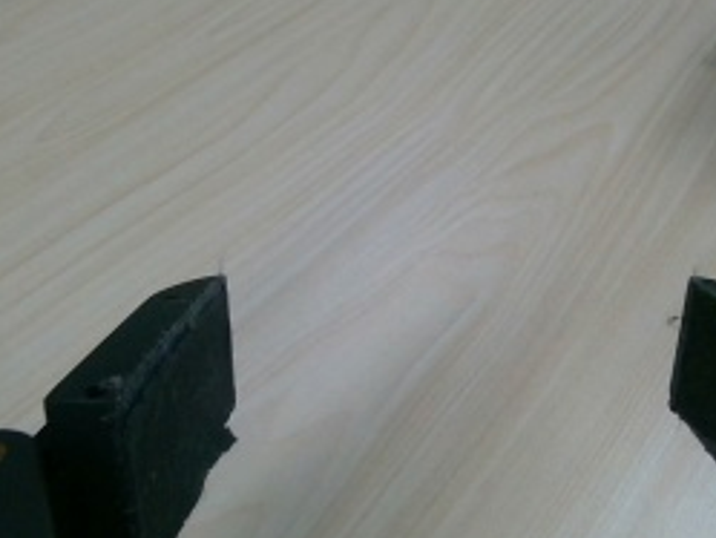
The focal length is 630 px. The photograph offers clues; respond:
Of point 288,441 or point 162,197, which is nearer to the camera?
point 288,441

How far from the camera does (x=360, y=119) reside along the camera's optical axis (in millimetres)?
299

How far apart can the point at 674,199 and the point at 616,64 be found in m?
0.093

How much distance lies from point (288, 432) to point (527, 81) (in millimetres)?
216

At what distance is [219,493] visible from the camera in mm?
208

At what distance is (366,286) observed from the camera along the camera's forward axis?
251 millimetres

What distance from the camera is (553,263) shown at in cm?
26.2

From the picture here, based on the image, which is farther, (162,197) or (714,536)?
(162,197)

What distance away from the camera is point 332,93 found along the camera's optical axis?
0.307 metres

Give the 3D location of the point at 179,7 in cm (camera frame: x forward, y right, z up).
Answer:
(33.4, -9.3, 13.7)

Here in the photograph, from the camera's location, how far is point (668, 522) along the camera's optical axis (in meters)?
0.208

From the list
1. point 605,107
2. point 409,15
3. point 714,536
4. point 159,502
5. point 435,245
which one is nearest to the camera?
point 159,502

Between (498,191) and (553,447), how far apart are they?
0.116 meters

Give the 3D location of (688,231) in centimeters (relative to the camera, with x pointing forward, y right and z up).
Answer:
(27.4, 15.1, 1.7)

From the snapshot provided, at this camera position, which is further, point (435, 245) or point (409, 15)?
point (409, 15)

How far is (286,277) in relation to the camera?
0.824 ft

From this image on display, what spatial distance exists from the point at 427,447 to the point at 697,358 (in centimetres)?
14.2

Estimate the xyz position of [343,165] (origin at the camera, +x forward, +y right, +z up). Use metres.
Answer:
(0.283, -0.006, 0.047)

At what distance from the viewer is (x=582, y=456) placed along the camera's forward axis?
8.61 inches

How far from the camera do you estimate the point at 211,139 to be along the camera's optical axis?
0.941ft

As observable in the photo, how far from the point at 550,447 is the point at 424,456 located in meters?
0.046

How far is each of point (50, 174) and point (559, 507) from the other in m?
0.242

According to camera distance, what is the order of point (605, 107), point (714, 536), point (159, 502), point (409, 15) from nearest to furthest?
point (159, 502), point (714, 536), point (605, 107), point (409, 15)
